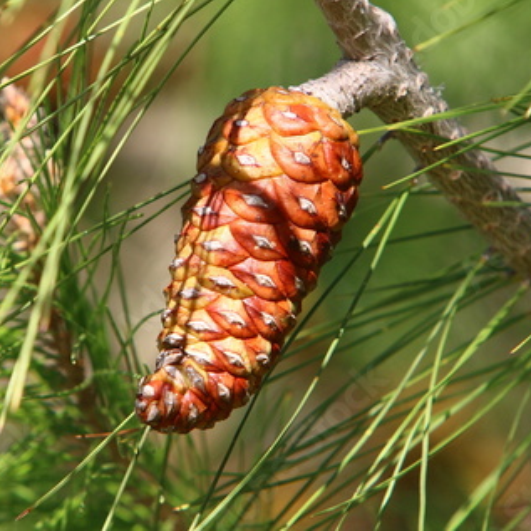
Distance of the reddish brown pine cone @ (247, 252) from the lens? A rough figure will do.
About 32cm.
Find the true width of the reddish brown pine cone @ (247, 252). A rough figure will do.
About 3cm.
